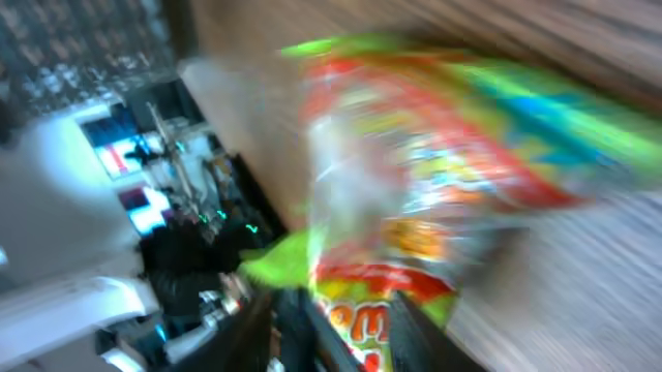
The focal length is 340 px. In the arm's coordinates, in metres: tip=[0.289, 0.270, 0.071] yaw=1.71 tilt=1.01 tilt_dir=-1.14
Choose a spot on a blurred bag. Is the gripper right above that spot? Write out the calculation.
Blurred bag: pixel (445, 176)
Spot straight below the gripper: (439, 242)
Error right in the picture ≈ -0.005 m
Error up in the picture ≈ 0.025 m
Picture right, in the arm's axes = (cos(yaw), sin(yaw)) = (cos(1.71), sin(1.71)) = (-0.139, 0.990)
Picture up, in the arm's axes = (-sin(yaw), cos(yaw)) = (-0.990, -0.139)
Move = error right · picture right + error up · picture up = -0.005 · (-0.139, 0.990) + 0.025 · (-0.990, -0.139) = (-0.024, -0.008) m
New position = tip + move = (0.289, 0.270) + (-0.024, -0.008) = (0.265, 0.262) m
Distance to move = √((-0.024)² + (-0.008)²) = 0.025 m
Lined up (within 0.02 m)? 0.025 ≥ 0.02, so no
